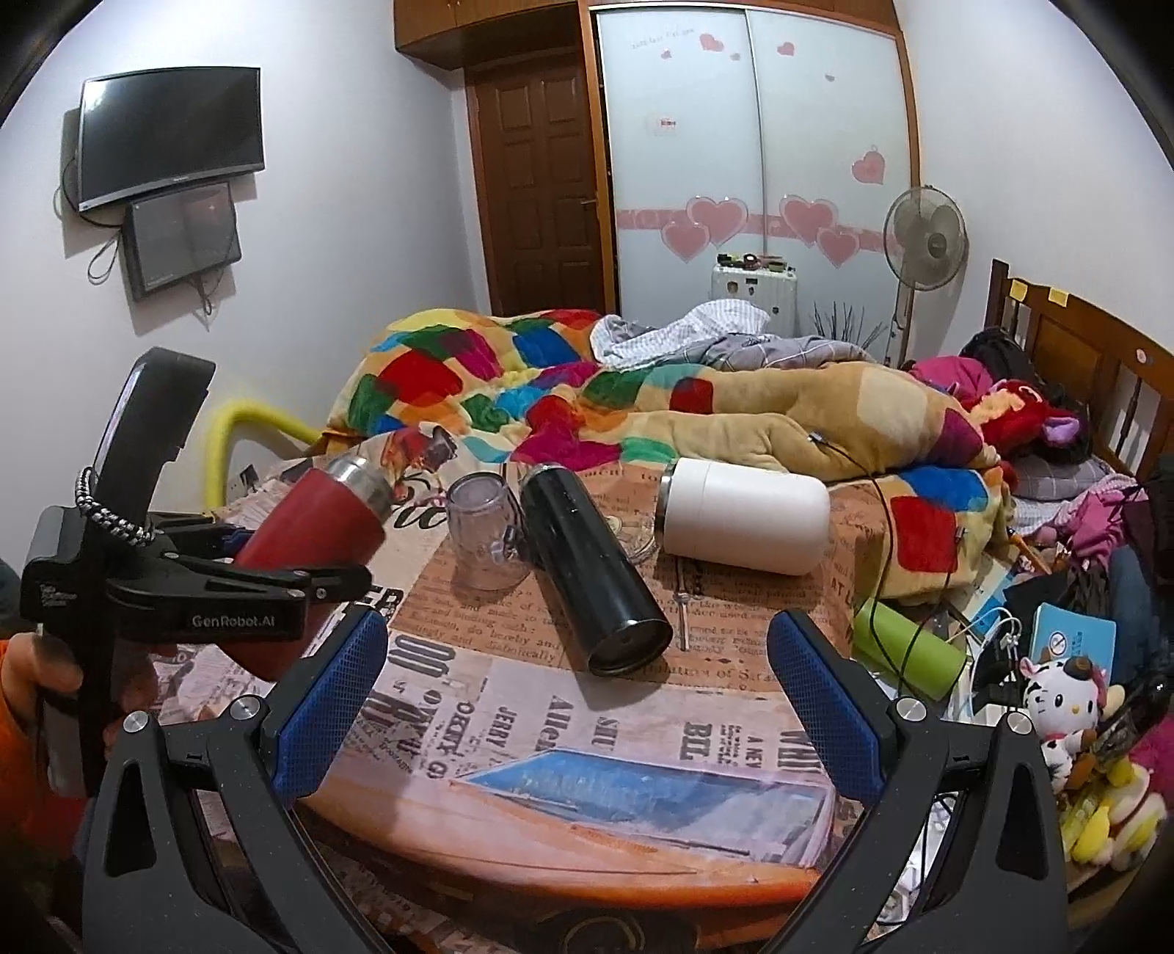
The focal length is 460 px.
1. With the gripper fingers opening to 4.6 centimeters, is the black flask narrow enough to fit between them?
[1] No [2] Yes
1
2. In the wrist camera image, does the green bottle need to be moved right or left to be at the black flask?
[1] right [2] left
2
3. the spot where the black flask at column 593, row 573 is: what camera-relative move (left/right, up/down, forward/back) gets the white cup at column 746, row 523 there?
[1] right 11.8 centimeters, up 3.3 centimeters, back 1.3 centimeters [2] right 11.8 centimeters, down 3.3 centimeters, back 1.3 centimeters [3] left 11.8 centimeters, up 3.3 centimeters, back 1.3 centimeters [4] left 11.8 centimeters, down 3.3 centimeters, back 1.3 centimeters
4
